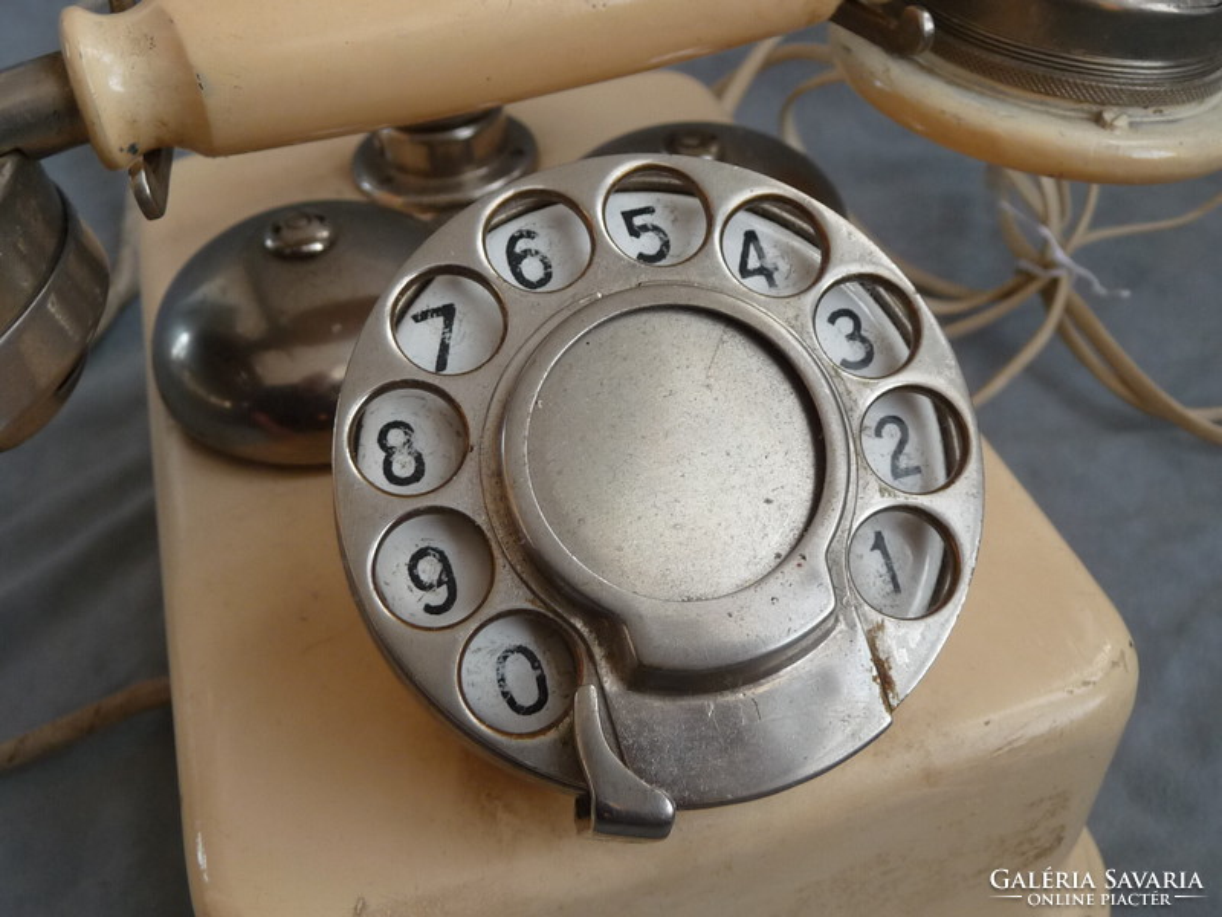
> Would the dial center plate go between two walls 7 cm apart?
yes
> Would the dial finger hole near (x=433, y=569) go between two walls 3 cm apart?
yes
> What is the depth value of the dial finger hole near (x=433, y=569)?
20.9 cm
